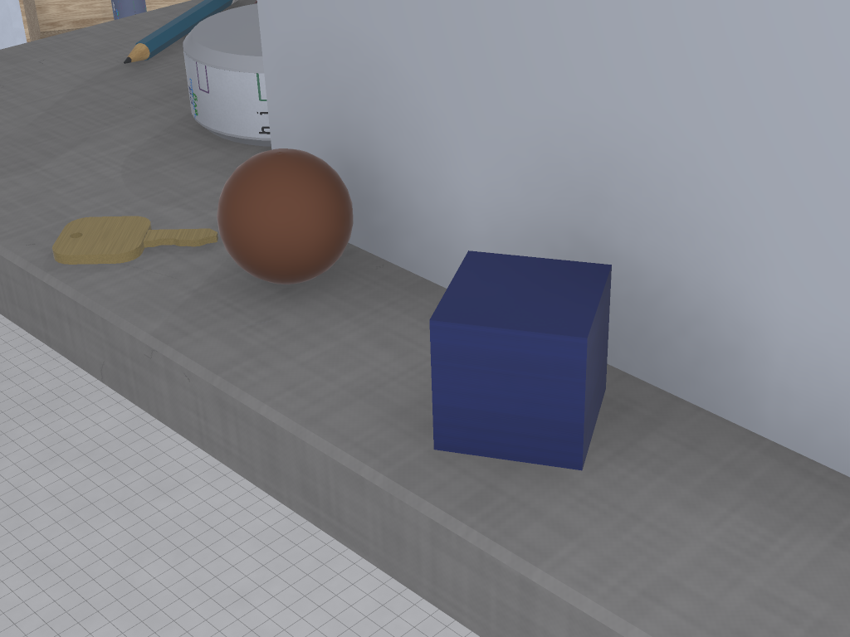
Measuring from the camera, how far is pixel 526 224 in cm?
32.9

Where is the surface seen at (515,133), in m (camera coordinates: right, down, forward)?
(0.023, -0.048, 0.320)

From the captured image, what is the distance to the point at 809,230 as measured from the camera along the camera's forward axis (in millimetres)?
264

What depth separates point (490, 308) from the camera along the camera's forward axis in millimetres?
281

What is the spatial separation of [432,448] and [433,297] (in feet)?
0.25

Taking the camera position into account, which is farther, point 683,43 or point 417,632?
point 417,632

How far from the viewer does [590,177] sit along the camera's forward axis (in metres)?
0.31

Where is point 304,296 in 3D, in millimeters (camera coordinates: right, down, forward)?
(-35, -6, 363)

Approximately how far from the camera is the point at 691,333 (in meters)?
0.30

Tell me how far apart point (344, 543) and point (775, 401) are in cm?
11.0

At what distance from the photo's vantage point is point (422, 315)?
35.1 centimetres

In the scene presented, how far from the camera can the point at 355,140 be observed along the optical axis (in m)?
0.37

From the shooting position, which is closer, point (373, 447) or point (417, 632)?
point (373, 447)

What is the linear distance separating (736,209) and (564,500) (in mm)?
76

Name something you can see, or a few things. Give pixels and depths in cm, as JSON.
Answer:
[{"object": "key", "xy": [119, 240], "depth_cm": 39.3}, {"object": "cube", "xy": [520, 358], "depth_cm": 27.5}]

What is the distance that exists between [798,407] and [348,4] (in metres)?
0.17

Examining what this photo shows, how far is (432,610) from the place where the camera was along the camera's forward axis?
156.9cm

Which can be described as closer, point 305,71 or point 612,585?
point 612,585
